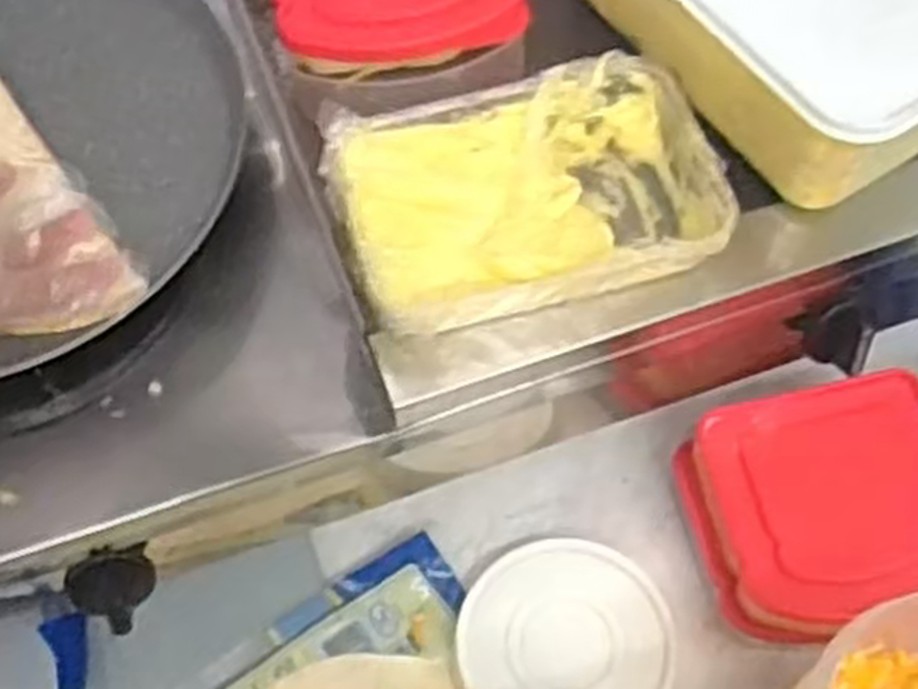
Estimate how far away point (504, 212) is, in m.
0.516
